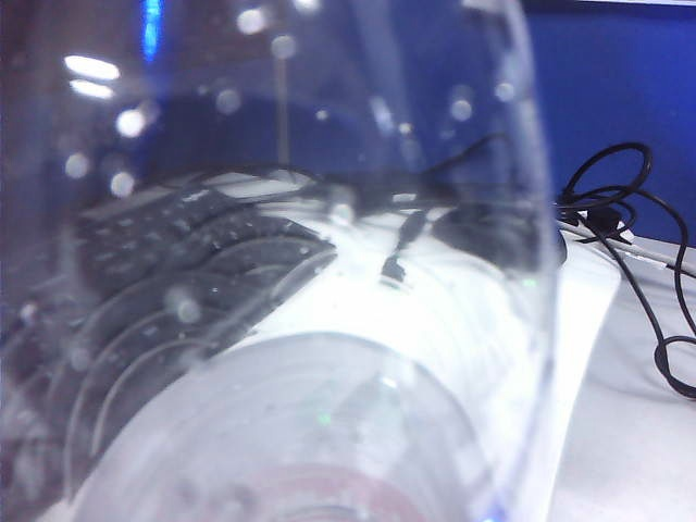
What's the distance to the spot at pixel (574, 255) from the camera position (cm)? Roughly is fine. 41 cm.
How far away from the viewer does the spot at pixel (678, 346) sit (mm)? 415 mm.
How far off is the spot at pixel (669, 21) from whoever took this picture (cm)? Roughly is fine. 47 cm.
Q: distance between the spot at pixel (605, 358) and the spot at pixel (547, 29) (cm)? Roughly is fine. 33 cm.
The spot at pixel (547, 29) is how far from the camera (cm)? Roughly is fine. 51 cm.
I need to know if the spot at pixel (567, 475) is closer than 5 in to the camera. No.
